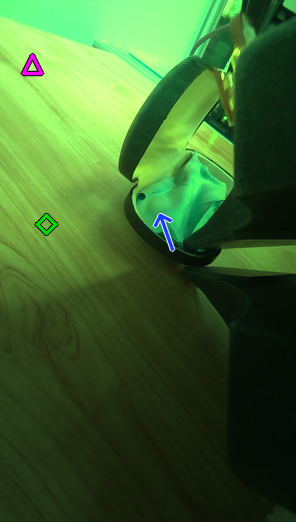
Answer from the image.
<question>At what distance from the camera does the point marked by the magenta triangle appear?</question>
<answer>Around 27.3 centimetres</answer>
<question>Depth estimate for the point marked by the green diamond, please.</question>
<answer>Around 13.2 centimetres</answer>
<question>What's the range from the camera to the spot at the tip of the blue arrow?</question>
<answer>Around 14.9 centimetres</answer>
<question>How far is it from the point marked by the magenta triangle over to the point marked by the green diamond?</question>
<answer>Around 24.2 centimetres</answer>
